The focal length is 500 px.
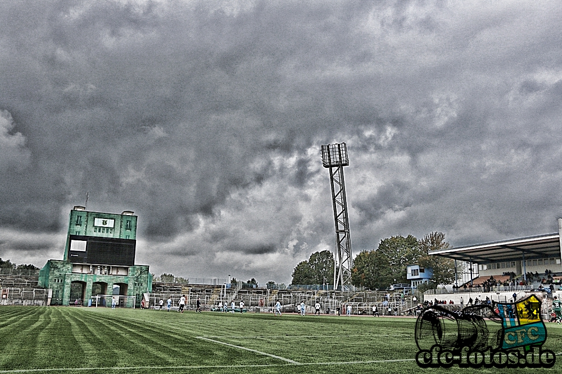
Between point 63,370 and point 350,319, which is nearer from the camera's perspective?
point 63,370

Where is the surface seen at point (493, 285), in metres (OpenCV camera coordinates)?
(24.52, 11.37, 57.75)

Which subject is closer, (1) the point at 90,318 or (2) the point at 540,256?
(1) the point at 90,318

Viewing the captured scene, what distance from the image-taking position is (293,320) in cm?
2855

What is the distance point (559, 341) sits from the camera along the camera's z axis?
13.1m

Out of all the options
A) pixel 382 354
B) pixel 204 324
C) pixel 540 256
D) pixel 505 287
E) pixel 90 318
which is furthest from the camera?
pixel 540 256

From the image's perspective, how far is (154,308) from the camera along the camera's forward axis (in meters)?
61.8

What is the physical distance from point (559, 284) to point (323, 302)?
27.4 meters

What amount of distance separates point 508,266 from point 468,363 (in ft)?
237

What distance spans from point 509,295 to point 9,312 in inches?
1817

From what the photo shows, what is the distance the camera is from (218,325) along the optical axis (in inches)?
805

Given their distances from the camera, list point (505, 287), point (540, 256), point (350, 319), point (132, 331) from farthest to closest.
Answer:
point (540, 256) > point (505, 287) > point (350, 319) > point (132, 331)

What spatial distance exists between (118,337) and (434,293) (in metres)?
55.1

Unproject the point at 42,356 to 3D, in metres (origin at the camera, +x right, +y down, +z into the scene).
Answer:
(-4.23, 3.02, 8.91)

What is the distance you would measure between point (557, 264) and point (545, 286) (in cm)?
1689

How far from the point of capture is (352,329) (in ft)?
61.7

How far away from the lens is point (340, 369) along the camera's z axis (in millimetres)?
7789

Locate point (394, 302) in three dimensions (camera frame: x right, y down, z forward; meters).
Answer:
(12.56, 12.81, 55.31)

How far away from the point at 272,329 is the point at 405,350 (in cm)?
829

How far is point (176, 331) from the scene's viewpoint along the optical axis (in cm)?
1638

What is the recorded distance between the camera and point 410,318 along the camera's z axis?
3959cm

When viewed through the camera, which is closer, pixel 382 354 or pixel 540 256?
pixel 382 354

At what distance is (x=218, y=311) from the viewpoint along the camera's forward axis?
58.1 metres
